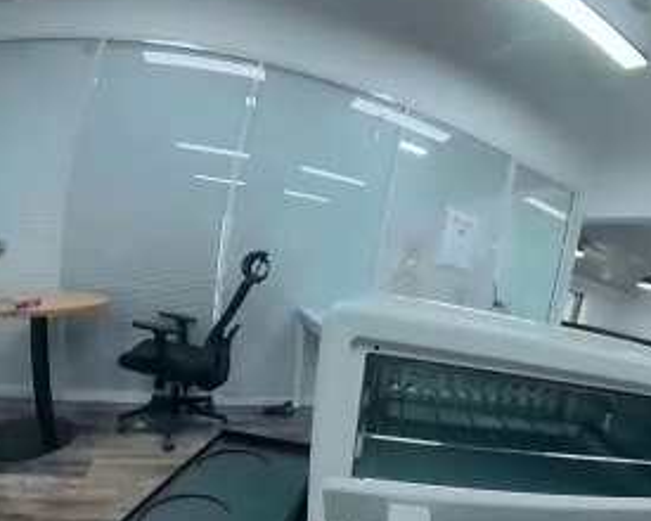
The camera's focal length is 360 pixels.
What depth would a depth sensor at the camera report for the spot at x=609, y=387? Answer in m. Reply in plain English. -> It's 0.18 m away.
What depth would a depth sensor at the camera report for the spot at x=488, y=207? Answer in m. Reply in plain English. -> It's 3.05 m away.
What depth would a depth sensor at the camera report for the spot at x=188, y=335? Answer in m. Reply in plain English. -> It's 2.48 m away.
What depth would a depth sensor at the camera report for the spot at x=294, y=290? Answer in m. Reply in plain English. -> It's 2.67 m away.
What depth would a depth sensor at the camera report for the spot at x=202, y=372? Answer in m. Reply in plain English. -> It's 2.01 m away.
